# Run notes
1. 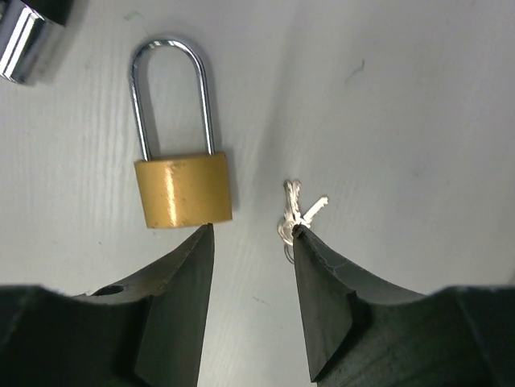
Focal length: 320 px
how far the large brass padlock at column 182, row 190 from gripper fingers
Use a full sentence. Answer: The large brass padlock at column 182, row 190 sits 2.6 inches from the gripper's fingertips.
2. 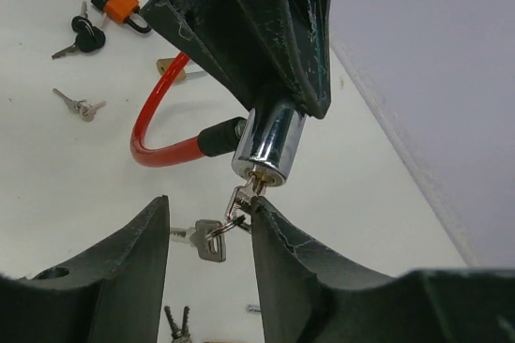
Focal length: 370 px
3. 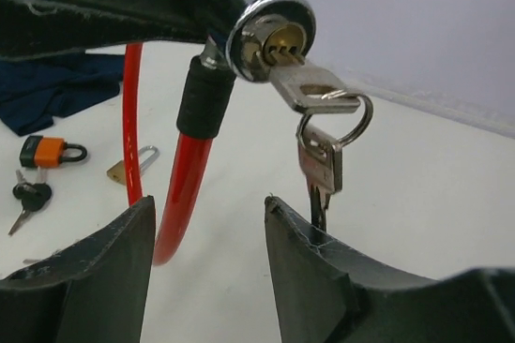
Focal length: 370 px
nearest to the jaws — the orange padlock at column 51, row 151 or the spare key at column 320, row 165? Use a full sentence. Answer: Of the orange padlock at column 51, row 151 and the spare key at column 320, row 165, the one closer to the gripper's fingertips is the spare key.
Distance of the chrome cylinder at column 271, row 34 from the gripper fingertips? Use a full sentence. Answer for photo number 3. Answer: The gap from the gripper tips to the chrome cylinder at column 271, row 34 is around 3.1 inches.
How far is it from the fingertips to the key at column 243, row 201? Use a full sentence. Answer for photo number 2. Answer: Distance from the claw tips to the key at column 243, row 201 is estimated at 0.5 inches.
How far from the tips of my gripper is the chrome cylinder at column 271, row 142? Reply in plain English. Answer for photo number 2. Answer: Straight-line range from the fingertips to the chrome cylinder at column 271, row 142: 1.4 inches.
